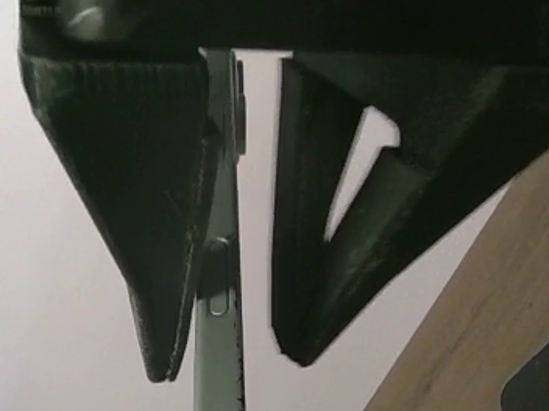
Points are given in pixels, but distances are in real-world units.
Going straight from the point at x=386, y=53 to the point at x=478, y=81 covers 1.4 cm.
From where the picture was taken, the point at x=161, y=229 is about 8.0 cm away.
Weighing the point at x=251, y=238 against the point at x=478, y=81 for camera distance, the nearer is the point at x=478, y=81.
